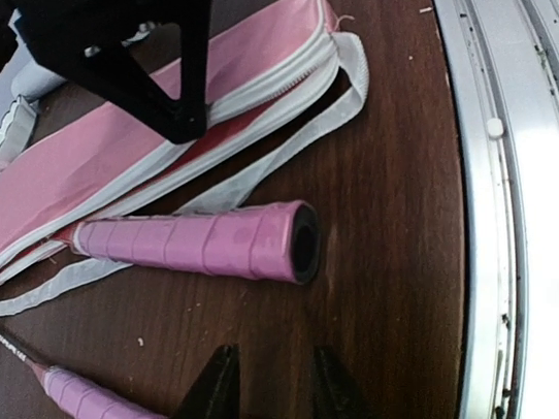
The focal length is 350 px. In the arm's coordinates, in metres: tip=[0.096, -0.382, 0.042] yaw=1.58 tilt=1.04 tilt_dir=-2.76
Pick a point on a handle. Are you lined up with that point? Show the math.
Handle: at (269, 243)
Spot straight below the gripper: (317, 360)
Gap right in the image ≈ -0.004 m
Gap up in the image ≈ 0.039 m
Image right, in the arm's axes = (cos(yaw), sin(yaw)) = (cos(1.58), sin(1.58)) = (-0.009, 1.000)
Image up, in the arm's axes = (-sin(yaw), cos(yaw)) = (-1.000, -0.009)
Move = gap right × image right + gap up × image up = -0.004 × (-0.009, 1.000) + 0.039 × (-1.000, -0.009) = (-0.039, -0.004) m
Goal = tip + move = (0.096, -0.382) + (-0.039, -0.004) = (0.057, -0.386) m
Length of the move = √((-0.039)² + (-0.004)²) = 0.039 m
Lined up (within 0.02 m)? 0.039 ≥ 0.02, so no
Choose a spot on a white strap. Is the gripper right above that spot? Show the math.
White strap: at (226, 196)
Spot straight below the gripper: (317, 360)
Gap right in the image ≈ -0.044 m
Gap up in the image ≈ 0.077 m
Image right, in the arm's axes = (cos(yaw), sin(yaw)) = (cos(1.58), sin(1.58)) = (-0.009, 1.000)
Image up, in the arm's axes = (-sin(yaw), cos(yaw)) = (-1.000, -0.009)
Move = gap right × image right + gap up × image up = -0.044 × (-0.009, 1.000) + 0.077 × (-1.000, -0.009) = (-0.077, -0.045) m
Goal = tip + move = (0.096, -0.382) + (-0.077, -0.045) = (0.019, -0.427) m
Length of the move = √((-0.077)² + (-0.045)²) = 0.089 m
Lined up (within 0.02 m)? 0.089 ≥ 0.02, so no
